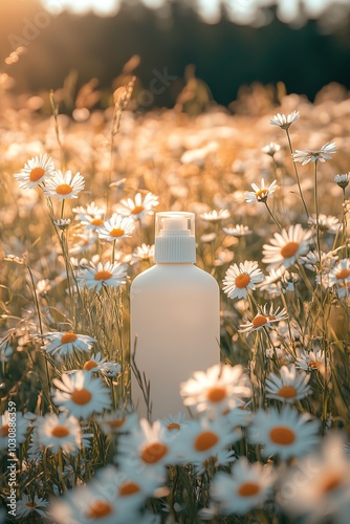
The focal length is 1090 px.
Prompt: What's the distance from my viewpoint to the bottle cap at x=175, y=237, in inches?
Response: About 32.9 in.

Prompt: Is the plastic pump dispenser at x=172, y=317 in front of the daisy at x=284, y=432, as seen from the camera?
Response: no

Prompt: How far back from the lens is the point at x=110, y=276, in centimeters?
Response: Estimated at 80.8 cm.

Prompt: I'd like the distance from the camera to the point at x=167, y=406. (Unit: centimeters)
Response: 81.9 cm from the camera.

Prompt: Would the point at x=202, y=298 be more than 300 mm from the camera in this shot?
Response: yes

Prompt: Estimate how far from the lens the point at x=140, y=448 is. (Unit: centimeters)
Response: It's roughly 62.4 cm from the lens.

